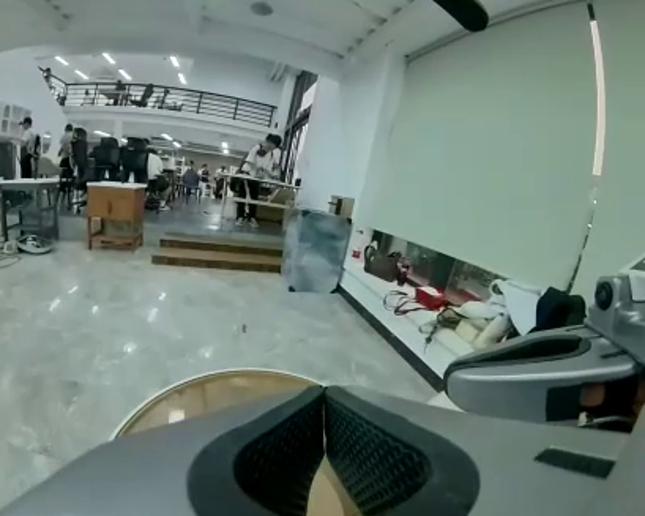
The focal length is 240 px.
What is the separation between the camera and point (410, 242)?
185.0cm

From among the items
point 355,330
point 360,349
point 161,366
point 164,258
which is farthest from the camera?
point 164,258

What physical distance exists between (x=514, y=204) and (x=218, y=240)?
2773 millimetres

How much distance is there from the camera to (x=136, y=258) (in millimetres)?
2150

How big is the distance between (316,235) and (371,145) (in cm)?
99.1

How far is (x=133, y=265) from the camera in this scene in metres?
1.96

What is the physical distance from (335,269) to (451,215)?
1191mm

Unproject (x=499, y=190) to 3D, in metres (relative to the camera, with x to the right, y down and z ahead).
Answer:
(1.042, -0.410, 1.206)

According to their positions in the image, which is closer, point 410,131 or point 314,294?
point 410,131

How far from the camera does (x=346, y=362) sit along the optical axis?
1379 mm

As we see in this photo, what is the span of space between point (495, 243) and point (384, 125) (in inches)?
58.91

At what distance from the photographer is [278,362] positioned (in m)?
1.25

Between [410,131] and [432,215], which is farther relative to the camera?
[410,131]

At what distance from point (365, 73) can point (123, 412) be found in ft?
10.97

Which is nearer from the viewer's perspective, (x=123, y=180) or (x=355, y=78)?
(x=355, y=78)

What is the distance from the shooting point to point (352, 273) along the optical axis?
2.22 meters

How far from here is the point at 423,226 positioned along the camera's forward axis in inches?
68.01

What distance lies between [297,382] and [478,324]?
95.0 centimetres

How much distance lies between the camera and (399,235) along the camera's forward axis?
195.0 centimetres

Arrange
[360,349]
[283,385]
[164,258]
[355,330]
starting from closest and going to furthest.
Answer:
[283,385] < [360,349] < [355,330] < [164,258]

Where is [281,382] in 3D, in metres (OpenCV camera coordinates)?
(-0.109, 0.332, 0.581)

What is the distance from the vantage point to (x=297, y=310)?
1.91 metres

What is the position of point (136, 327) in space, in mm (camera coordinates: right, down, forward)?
(-1134, 414, 1191)
